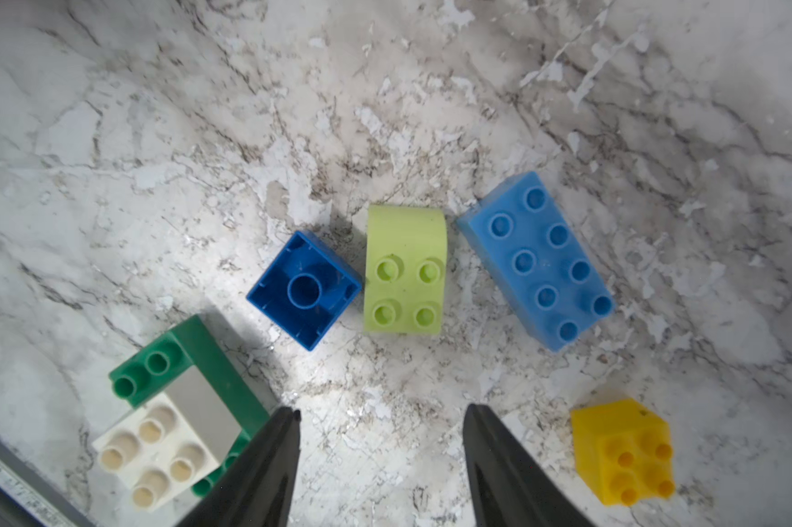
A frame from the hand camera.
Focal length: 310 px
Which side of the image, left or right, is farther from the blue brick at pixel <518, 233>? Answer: Left
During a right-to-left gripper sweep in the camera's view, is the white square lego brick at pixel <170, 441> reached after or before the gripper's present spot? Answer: After
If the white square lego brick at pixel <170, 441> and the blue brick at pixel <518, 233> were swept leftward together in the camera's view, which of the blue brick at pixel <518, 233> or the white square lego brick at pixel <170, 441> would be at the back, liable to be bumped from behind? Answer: The blue brick
